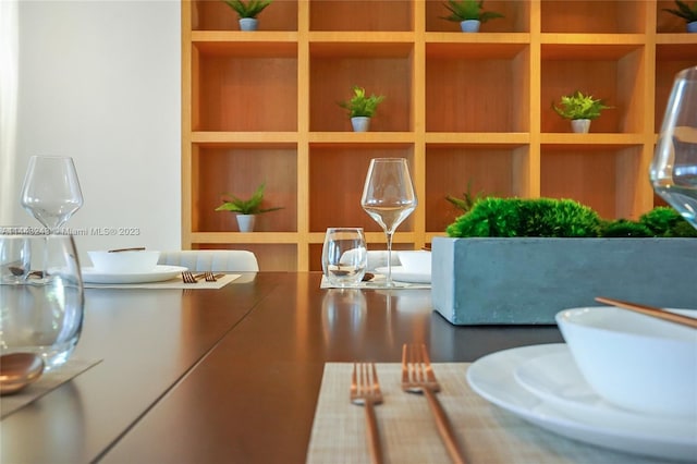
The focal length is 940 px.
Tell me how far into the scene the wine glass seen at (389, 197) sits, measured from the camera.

1605 millimeters

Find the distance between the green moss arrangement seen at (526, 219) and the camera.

1194 millimeters

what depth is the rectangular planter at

1160 millimeters

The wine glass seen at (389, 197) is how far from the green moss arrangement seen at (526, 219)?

441 millimeters

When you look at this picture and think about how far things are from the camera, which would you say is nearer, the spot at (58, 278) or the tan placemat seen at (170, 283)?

The spot at (58, 278)

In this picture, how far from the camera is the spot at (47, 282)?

921 millimeters

